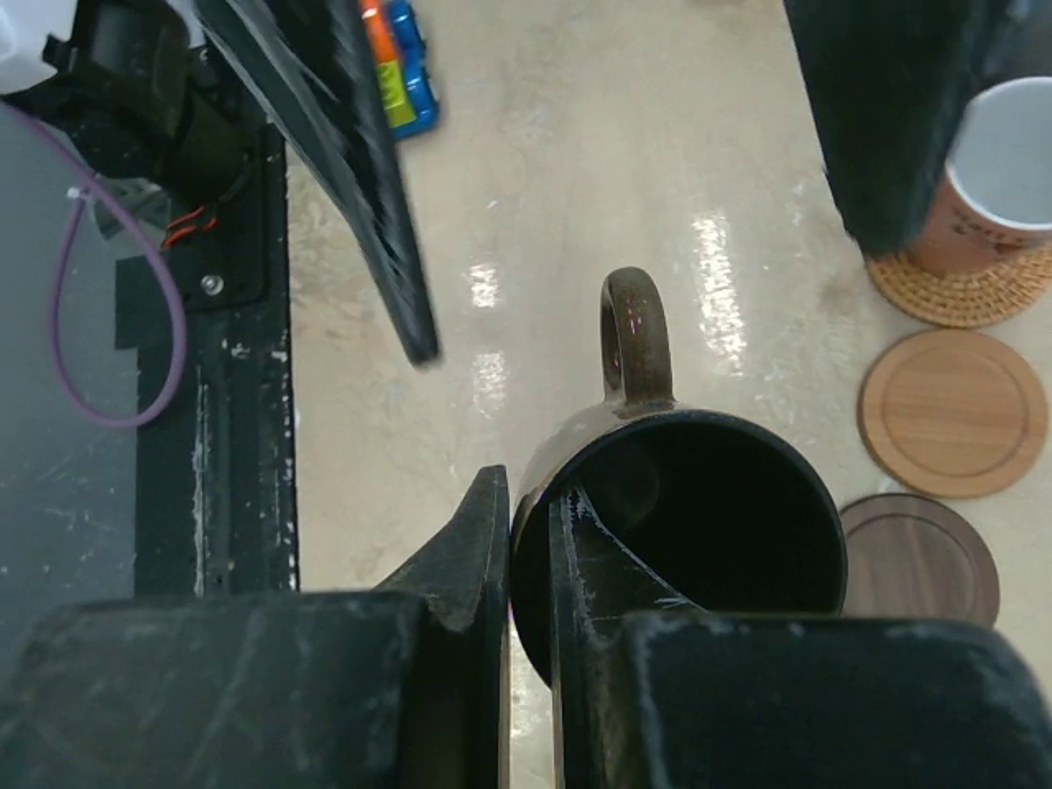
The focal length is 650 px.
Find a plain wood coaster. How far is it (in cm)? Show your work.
Position in the image: (950, 403)
Opposite edges: (953, 331), (953, 497)
Size in pixels = 497 - 331 = 166 px
True size: about 8.7 cm
Distance = focal length * true size / size in pixels = 650 * 8.7 / 166 = 34.1 cm
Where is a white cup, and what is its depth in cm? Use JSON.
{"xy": [998, 163], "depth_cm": 31.0}
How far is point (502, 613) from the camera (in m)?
0.069
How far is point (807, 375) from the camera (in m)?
0.357
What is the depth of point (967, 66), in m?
0.099
